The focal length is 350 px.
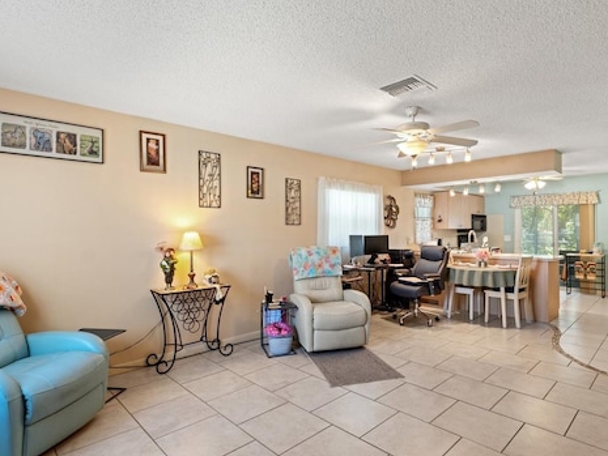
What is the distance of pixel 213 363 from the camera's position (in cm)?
367

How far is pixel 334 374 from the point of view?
326 centimetres

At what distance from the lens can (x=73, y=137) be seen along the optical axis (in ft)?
10.9

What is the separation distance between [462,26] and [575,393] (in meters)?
2.91

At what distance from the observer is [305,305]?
3.88 m

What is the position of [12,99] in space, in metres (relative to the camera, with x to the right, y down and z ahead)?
(-2.38, -1.05, 3.05)

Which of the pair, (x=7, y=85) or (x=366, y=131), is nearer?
(x=7, y=85)

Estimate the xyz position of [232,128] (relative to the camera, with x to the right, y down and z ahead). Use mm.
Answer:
(-808, -1132, 4085)

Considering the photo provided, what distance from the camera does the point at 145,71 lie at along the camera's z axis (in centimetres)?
267

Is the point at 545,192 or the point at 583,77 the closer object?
the point at 583,77

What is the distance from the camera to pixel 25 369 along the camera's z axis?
2.39m

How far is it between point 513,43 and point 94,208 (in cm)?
363

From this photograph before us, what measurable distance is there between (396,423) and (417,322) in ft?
9.32

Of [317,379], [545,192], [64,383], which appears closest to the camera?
[64,383]

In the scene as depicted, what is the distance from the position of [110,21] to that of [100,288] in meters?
2.36

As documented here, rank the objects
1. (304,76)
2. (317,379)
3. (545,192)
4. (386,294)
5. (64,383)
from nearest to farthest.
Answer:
(64,383) < (304,76) < (317,379) < (386,294) < (545,192)

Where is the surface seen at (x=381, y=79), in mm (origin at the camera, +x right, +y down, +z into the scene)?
(594, -1129, 2643)

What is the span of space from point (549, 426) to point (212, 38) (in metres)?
3.36

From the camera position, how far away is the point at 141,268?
367 centimetres

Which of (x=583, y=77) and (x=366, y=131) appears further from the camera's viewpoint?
(x=366, y=131)

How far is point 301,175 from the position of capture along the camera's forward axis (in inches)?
201

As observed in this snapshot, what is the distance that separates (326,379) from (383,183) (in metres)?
4.14

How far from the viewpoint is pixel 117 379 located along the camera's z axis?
3335 mm
